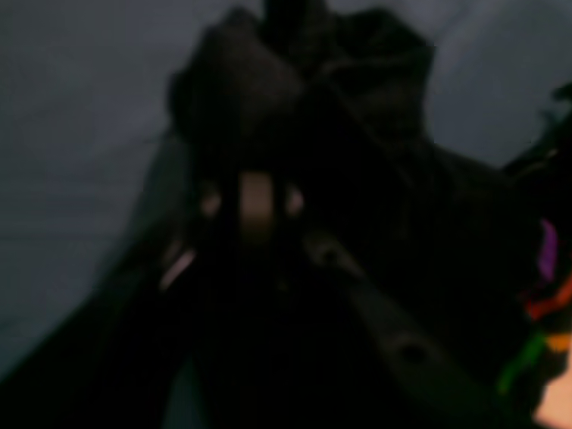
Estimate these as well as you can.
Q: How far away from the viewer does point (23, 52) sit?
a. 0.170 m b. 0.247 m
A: a
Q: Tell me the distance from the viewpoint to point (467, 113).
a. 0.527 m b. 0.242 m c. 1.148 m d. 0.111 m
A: b
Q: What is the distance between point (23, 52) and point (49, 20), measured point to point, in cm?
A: 2.0 cm
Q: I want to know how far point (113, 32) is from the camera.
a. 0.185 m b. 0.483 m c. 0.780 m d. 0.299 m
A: a
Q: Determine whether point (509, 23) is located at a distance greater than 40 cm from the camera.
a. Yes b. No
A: b
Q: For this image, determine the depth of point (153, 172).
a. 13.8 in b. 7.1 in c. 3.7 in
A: b
